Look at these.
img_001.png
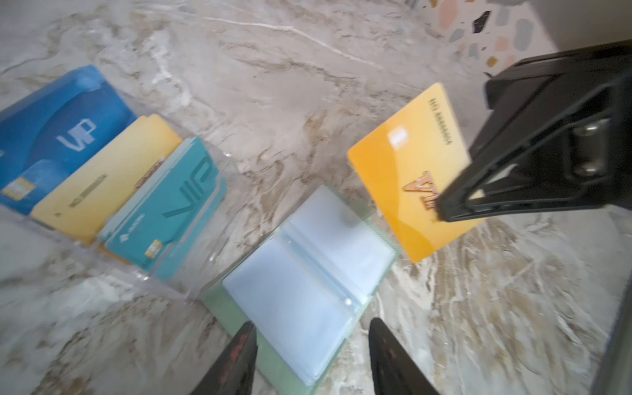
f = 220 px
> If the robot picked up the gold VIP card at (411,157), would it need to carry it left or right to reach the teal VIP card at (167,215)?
left
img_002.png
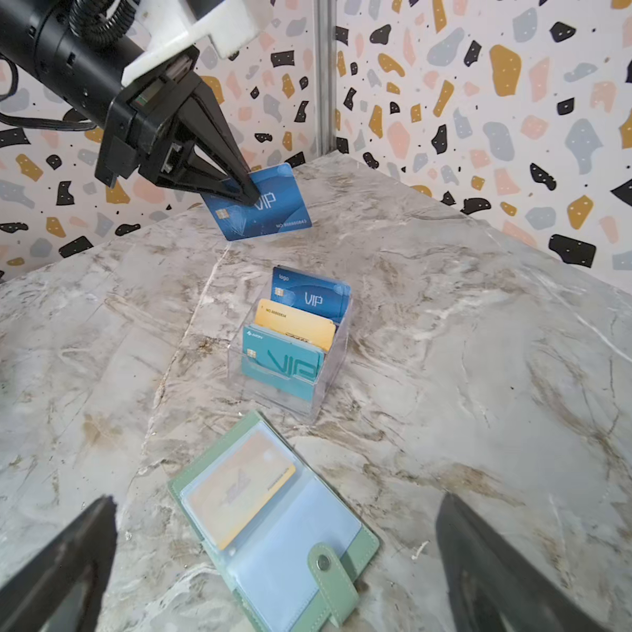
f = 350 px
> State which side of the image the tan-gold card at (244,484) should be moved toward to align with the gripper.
right
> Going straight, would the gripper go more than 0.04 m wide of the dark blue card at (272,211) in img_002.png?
no
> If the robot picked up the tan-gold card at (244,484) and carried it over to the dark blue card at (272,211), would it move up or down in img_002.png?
up
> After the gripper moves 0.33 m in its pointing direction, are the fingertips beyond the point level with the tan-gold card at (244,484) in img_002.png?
yes
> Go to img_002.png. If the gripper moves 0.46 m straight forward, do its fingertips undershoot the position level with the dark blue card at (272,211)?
no
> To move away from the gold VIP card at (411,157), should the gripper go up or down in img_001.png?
down
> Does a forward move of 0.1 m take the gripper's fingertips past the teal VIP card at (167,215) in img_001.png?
yes
